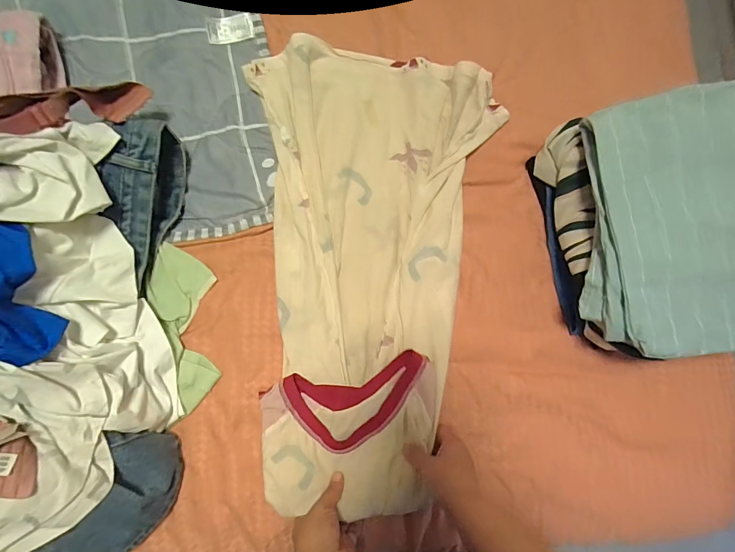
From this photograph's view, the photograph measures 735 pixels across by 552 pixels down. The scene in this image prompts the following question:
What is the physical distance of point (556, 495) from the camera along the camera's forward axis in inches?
21.21

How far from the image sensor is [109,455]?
1.391 feet

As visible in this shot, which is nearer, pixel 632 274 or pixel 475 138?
pixel 632 274

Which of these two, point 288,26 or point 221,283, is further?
point 288,26

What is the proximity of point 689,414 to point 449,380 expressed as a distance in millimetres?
356

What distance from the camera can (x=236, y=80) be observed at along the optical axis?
0.572 metres

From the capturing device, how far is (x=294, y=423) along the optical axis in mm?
501

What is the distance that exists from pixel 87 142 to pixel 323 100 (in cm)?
30.9

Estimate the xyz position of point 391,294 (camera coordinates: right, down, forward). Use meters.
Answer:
(0.034, 0.027, 0.548)

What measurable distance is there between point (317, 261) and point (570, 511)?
501 mm

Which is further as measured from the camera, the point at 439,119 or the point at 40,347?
the point at 439,119

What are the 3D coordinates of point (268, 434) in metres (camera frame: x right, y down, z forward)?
(-0.128, 0.206, 0.499)

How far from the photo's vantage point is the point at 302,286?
1.709 feet

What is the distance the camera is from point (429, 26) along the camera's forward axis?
2.076 feet

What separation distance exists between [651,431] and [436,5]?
736 mm

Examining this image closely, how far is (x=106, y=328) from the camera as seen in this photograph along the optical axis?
1.499 feet

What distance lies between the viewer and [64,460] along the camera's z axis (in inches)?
15.59

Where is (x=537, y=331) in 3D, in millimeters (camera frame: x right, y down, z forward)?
(252, 83, 569)

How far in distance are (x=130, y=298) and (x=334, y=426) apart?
0.299 meters

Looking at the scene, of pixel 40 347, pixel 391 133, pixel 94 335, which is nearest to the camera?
pixel 40 347

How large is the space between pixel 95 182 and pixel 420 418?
48.9 cm

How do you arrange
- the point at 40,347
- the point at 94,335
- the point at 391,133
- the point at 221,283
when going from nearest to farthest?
the point at 40,347 → the point at 94,335 → the point at 221,283 → the point at 391,133

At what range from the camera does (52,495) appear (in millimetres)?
389
